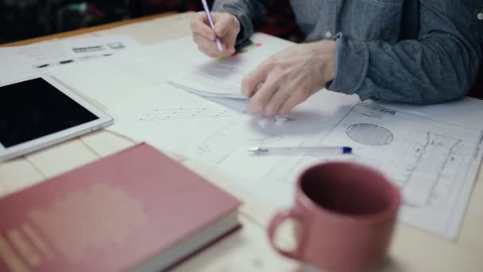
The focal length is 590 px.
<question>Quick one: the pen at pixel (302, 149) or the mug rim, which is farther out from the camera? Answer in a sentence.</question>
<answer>From the camera's viewpoint, the farther of the mug rim and the pen at pixel (302, 149) is the pen.</answer>
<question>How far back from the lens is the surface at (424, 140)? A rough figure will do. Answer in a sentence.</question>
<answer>The camera is separated from the surface at (424, 140) by 0.76 meters.</answer>
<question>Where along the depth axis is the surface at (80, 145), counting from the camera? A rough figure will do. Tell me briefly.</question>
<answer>The depth of the surface at (80, 145) is 0.76 meters.</answer>
